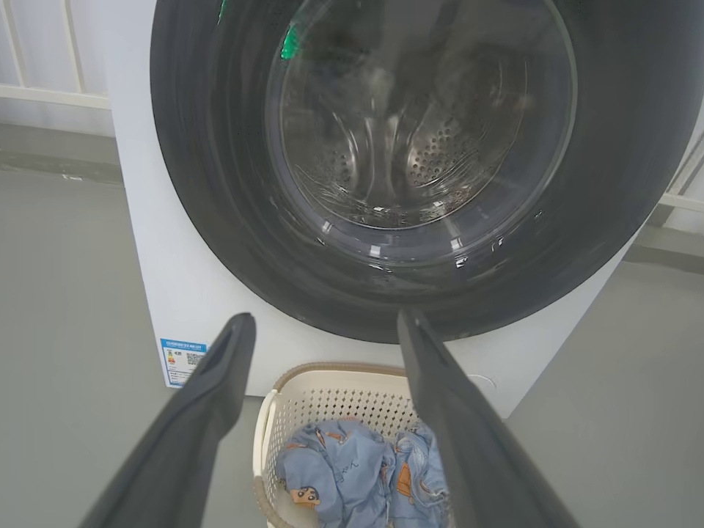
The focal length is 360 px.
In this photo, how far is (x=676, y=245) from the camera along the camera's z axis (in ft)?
4.266

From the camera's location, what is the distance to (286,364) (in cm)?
53.0

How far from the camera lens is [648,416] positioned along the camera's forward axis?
0.708m

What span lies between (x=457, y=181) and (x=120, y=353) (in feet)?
1.993

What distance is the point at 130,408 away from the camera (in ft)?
1.767

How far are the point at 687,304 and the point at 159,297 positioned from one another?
1.372m

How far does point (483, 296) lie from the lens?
419 mm

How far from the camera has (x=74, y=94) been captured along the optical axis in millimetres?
1034

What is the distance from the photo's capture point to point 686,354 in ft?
2.883

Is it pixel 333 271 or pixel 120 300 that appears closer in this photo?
pixel 333 271

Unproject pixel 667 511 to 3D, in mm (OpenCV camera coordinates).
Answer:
(486, 382, 560)

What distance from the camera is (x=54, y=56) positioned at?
977 millimetres

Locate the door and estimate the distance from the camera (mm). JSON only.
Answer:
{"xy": [213, 147], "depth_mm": 325}

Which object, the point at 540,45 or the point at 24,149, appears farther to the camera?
the point at 24,149

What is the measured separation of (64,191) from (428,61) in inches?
44.97

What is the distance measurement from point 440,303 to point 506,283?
75 mm

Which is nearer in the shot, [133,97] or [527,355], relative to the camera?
[133,97]

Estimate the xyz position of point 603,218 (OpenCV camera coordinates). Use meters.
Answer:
(0.245, -0.044, 0.362)
